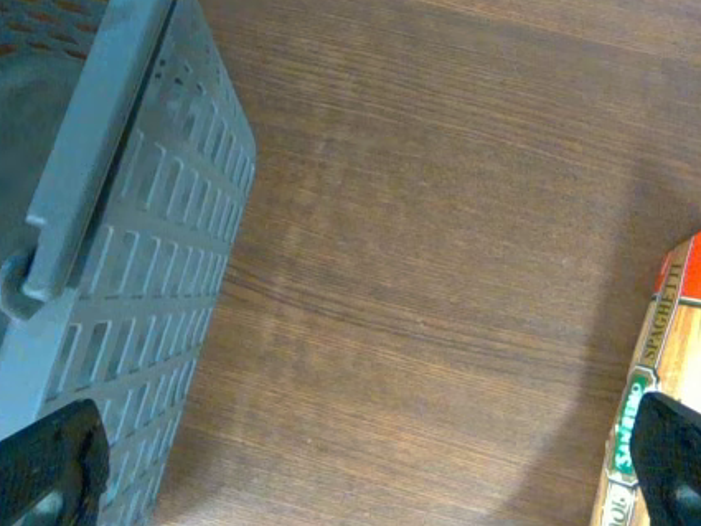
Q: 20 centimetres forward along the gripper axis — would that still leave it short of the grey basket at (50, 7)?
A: yes
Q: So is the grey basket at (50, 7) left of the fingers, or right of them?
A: left
